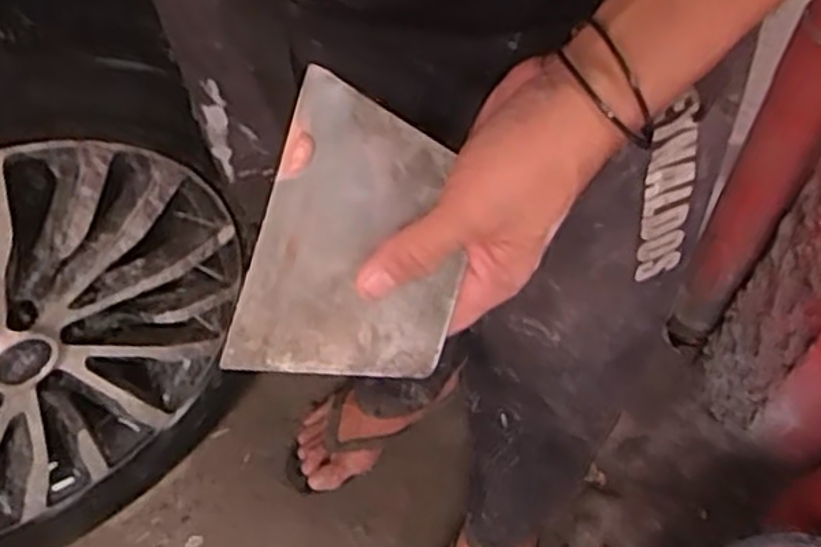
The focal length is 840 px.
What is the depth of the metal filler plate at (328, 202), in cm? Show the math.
Edge pixels: (325, 68), (234, 371)
Physical span ≈ 14.9 cm
Span in pixels = √((325 − 234)² + (371 − 68)²) = 316 px
Distance = focal length × physical span ÷ span in pixels = 840 × 14.9 ÷ 316 = 39.6 cm
